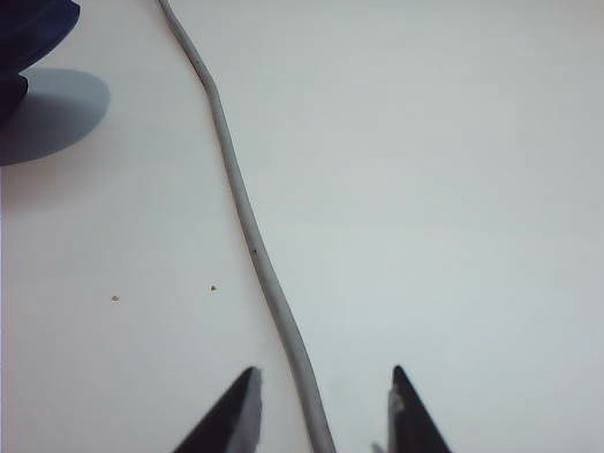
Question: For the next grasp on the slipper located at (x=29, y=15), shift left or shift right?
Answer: left

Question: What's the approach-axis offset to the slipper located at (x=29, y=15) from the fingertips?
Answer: 0.206 m

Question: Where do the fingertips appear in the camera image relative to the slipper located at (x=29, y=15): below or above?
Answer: below

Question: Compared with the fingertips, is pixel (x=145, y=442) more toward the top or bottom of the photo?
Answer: bottom

